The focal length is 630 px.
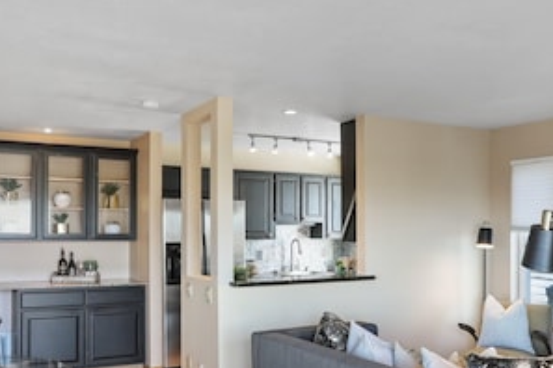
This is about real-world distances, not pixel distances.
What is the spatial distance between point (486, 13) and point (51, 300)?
4729 mm

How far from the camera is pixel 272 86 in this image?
4.29 metres

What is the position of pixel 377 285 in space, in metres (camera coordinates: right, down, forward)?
(0.87, 0.87, 5.40)

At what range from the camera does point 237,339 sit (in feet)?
15.1

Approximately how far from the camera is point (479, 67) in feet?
12.4

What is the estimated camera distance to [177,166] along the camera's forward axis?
7.01 meters

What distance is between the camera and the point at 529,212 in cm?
580

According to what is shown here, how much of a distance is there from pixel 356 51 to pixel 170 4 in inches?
44.6

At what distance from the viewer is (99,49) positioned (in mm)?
3411

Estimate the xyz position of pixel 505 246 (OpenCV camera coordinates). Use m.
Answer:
(2.20, 0.60, 6.00)

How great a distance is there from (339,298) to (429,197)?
4.66ft

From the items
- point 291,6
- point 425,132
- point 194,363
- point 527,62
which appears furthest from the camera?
point 425,132

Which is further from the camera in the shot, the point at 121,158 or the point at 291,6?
the point at 121,158

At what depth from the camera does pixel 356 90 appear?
14.5 feet

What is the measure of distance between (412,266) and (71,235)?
11.1ft

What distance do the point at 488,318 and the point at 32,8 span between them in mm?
3792

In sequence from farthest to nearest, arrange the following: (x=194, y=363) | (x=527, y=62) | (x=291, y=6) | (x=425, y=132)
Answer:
(x=425, y=132) → (x=194, y=363) → (x=527, y=62) → (x=291, y=6)

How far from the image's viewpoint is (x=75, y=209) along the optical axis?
6.48 meters

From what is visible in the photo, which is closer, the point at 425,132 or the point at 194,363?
the point at 194,363

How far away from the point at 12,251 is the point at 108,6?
4.29 m

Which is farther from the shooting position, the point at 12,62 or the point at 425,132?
the point at 425,132

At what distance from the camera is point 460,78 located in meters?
4.08

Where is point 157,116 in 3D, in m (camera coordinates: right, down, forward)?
(-1.00, -0.57, 5.38)
